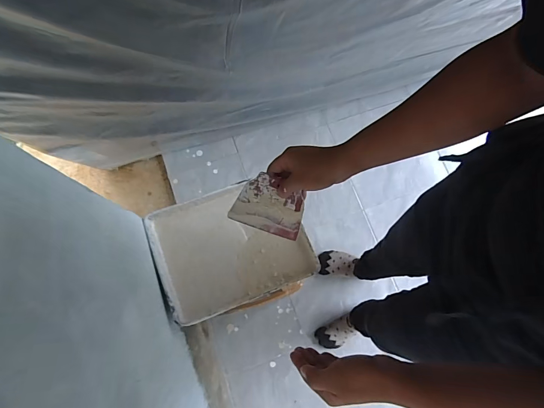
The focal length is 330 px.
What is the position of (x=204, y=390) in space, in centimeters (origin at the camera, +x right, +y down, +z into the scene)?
(-16.9, 46.7, 83.7)

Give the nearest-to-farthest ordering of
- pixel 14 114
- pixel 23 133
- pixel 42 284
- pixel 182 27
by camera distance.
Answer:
1. pixel 42 284
2. pixel 182 27
3. pixel 14 114
4. pixel 23 133

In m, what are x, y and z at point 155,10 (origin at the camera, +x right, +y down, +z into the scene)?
(-0.177, -0.294, 0.507)

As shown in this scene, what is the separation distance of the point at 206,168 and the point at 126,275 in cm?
79.2

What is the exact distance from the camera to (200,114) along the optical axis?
3.362 ft

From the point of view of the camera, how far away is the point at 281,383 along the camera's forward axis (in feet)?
3.84

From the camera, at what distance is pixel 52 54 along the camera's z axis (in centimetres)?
54.2

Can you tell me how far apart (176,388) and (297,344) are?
624 millimetres

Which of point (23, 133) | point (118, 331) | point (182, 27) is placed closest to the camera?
point (118, 331)

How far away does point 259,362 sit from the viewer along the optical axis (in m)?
1.18

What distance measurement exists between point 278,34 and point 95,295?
1.976ft

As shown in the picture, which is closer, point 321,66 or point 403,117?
point 403,117

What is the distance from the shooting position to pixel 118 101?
756 mm

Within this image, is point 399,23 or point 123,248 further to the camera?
point 399,23

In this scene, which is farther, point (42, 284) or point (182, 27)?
point (182, 27)

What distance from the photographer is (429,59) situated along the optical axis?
3.926ft

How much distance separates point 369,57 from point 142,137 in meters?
0.73

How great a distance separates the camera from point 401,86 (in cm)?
136.4

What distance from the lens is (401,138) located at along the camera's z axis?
44.4 centimetres

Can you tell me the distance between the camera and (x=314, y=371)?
42.4cm

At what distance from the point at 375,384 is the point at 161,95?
0.73 m

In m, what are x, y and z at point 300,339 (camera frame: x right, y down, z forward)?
(0.101, 0.486, 1.196)

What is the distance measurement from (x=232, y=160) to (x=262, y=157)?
0.392 ft
